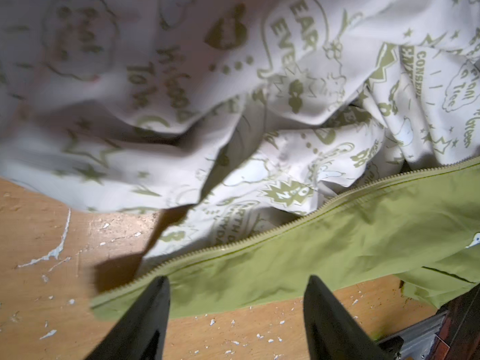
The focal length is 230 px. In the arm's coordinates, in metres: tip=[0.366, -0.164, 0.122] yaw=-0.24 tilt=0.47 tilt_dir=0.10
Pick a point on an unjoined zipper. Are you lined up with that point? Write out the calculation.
Unjoined zipper: pixel (478, 159)
Where the gripper would land: (183, 203)
Offset right in the image ≈ 0.328 m
Offset up in the image ≈ -0.002 m
Image right, in the arm's axes = (cos(yaw), sin(yaw)) = (cos(-0.24), sin(-0.24)) = (0.971, -0.238)
Image up, in the arm's axes = (-sin(yaw), cos(yaw)) = (0.238, 0.971)
Move = offset right × image right + offset up × image up = 0.328 × (0.971, -0.238) + (-0.002) × (0.238, 0.971) = (0.318, -0.080) m
New position = tip + move = (0.366, -0.164) + (0.318, -0.080) = (0.684, -0.244) m
Length of the move = √(0.318² + (-0.080)²) = 0.328 m
Lined up (within 0.02 m)? 0.328 ≥ 0.02, so no
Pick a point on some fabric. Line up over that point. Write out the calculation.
Fabric: pixel (392, 90)
Where the gripper would land: (183, 203)
Offset right in the image ≈ 0.171 m
Offset up in the image ≈ 0.071 m
Image right, in the arm's axes = (cos(yaw), sin(yaw)) = (cos(-0.24), sin(-0.24)) = (0.971, -0.238)
Image up, in the arm's axes = (-sin(yaw), cos(yaw)) = (0.238, 0.971)
Move = offset right × image right + offset up × image up = 0.171 × (0.971, -0.238) + 0.071 × (0.238, 0.971) = (0.183, 0.028) m
New position = tip + move = (0.366, -0.164) + (0.183, 0.028) = (0.549, -0.136) m
Length of the move = √(0.183² + 0.028²) = 0.185 m
Lined up already (within 0.02 m)? 0.185 ≥ 0.02, so no
